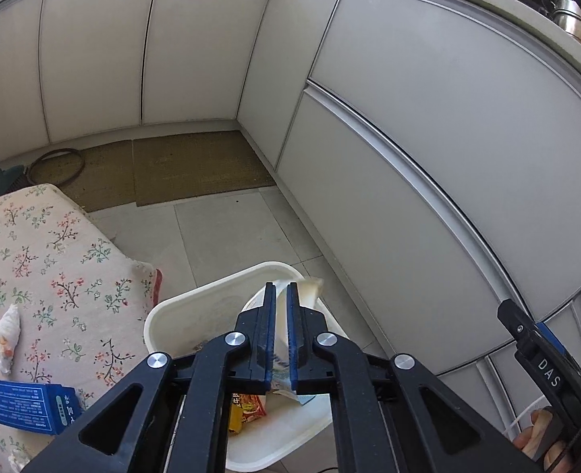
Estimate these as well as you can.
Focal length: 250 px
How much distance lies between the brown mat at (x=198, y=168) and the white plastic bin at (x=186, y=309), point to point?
about 651 mm
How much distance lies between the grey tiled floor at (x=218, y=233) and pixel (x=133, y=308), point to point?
about 441 mm
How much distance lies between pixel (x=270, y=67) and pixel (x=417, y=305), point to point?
about 792 mm
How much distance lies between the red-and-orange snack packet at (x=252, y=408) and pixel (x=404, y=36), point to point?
about 741 mm
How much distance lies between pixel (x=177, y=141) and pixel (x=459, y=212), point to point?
about 965 mm
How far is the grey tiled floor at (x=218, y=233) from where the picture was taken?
about 676 mm
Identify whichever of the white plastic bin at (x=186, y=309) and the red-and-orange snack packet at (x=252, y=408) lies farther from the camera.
the red-and-orange snack packet
